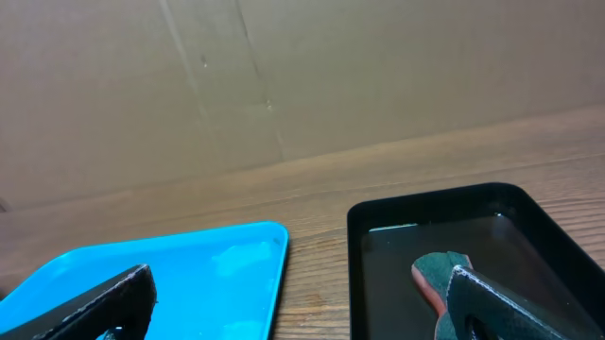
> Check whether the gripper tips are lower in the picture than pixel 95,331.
no
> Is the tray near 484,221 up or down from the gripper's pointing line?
down
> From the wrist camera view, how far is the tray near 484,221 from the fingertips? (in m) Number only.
0.327
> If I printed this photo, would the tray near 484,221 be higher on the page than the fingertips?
yes
